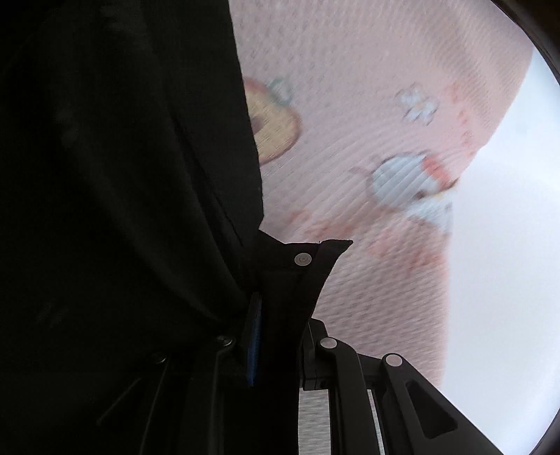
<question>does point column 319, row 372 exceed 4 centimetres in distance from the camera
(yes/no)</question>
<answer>yes</answer>
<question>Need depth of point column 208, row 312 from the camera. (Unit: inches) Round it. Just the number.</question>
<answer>3</answer>
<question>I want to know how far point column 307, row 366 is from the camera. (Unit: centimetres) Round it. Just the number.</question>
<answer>7</answer>
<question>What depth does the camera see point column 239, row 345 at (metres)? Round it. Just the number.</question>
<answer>0.07</answer>
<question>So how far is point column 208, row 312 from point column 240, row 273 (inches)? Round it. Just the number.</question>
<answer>1</answer>
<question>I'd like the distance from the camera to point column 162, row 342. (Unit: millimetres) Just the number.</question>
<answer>68</answer>
